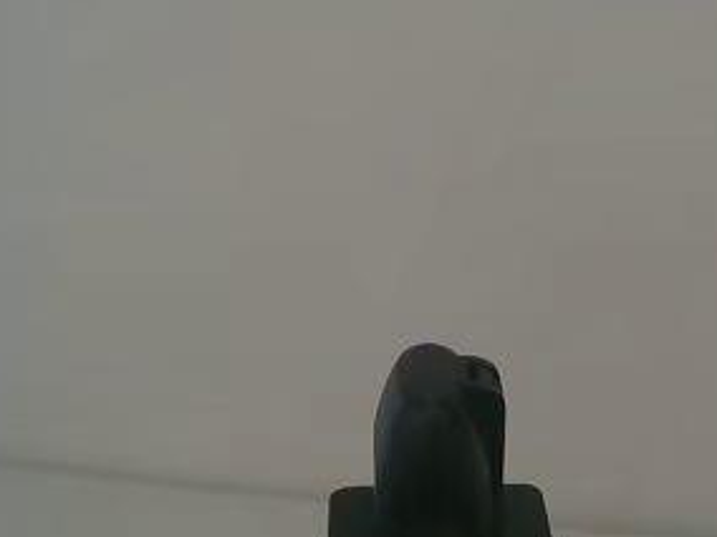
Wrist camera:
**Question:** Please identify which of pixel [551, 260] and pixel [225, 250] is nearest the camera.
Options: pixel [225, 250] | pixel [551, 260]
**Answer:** pixel [551, 260]

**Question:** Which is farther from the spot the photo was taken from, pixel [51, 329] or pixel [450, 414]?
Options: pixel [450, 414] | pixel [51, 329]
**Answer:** pixel [51, 329]

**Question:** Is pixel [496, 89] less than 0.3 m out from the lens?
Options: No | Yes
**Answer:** No

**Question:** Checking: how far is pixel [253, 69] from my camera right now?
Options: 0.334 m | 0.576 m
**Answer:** 0.576 m

